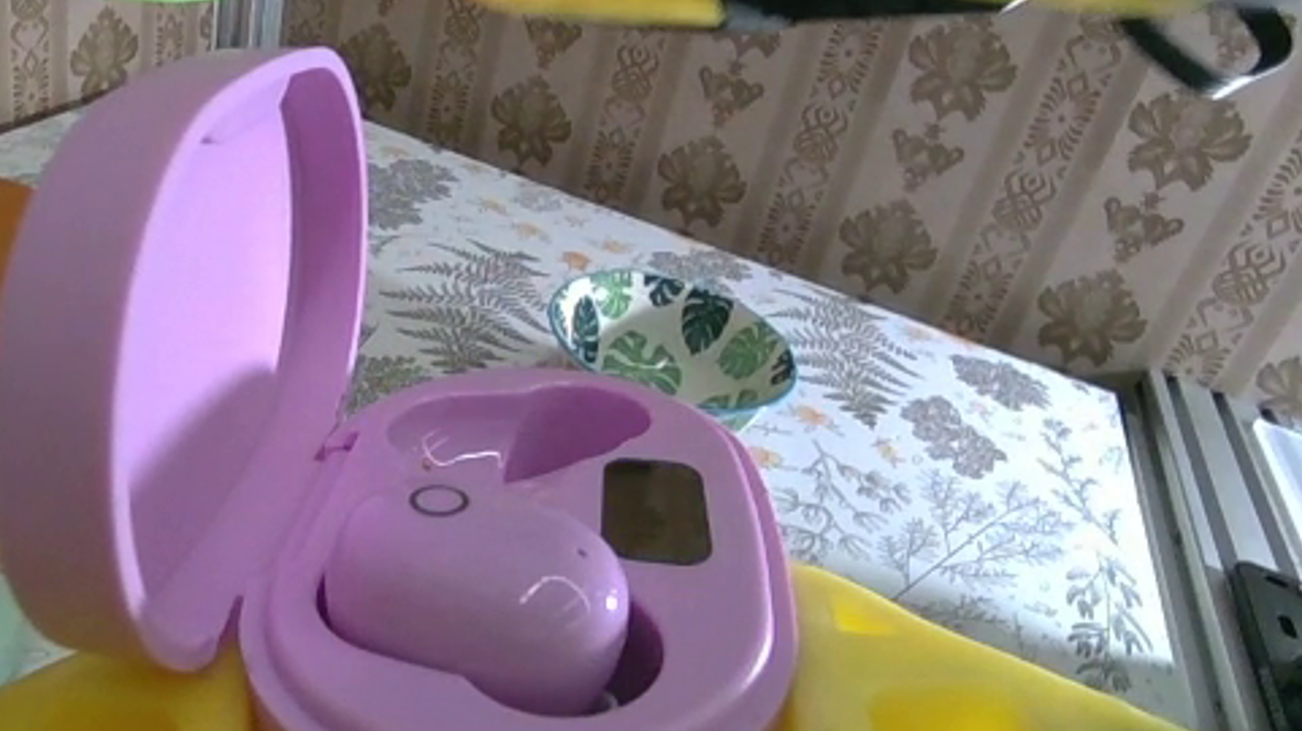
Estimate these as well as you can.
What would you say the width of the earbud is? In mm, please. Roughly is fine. ~13 millimetres
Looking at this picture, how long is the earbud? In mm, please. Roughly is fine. ~20 millimetres
